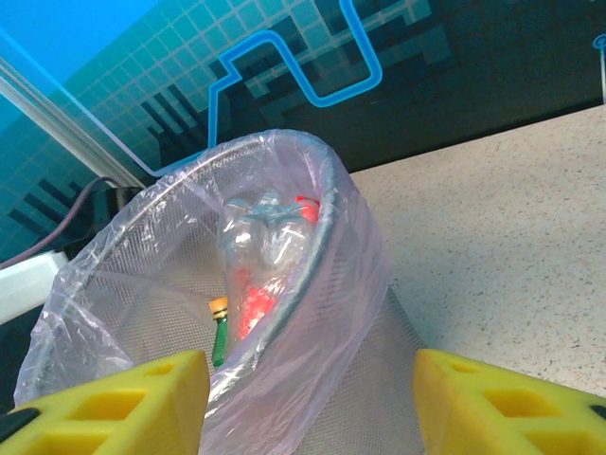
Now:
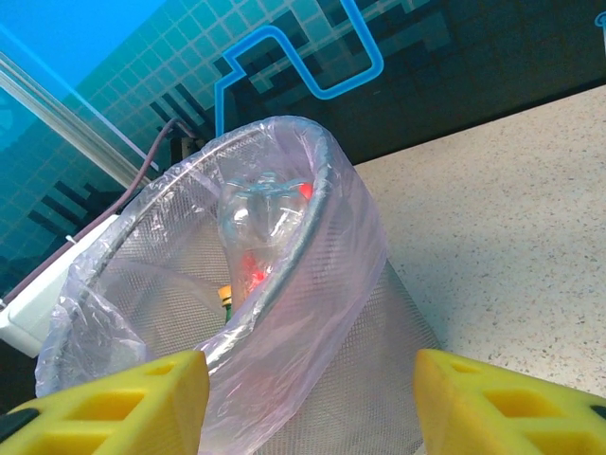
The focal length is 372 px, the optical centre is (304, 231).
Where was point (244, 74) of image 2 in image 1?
[240, 78]
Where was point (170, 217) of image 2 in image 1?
[162, 227]
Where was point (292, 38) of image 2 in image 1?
[290, 44]
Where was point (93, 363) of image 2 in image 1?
[77, 384]
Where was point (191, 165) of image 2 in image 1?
[185, 174]
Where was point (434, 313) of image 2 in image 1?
[428, 330]
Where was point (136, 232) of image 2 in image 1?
[126, 242]
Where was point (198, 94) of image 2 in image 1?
[191, 95]
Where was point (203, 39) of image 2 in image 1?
[198, 40]
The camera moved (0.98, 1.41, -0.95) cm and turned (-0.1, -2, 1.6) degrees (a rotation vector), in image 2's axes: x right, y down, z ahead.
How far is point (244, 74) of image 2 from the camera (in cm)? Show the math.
In image 1: (240, 78)
Lens distortion: small
Corrected for the turn = (240, 78) rotated by (0.1, 2, -1.6) degrees = (249, 80)
Disparity in y = 80 - 74 = 6 px, too small to triangulate
Depth ≈ 63.8 cm
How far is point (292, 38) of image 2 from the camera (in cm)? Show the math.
In image 1: (290, 44)
Lens distortion: small
Corrected for the turn = (290, 44) rotated by (0.1, 2, -1.6) degrees = (298, 44)
Disparity in x = 298 - 292 = 6 px, too small to triangulate
Depth ≈ 56.8 cm
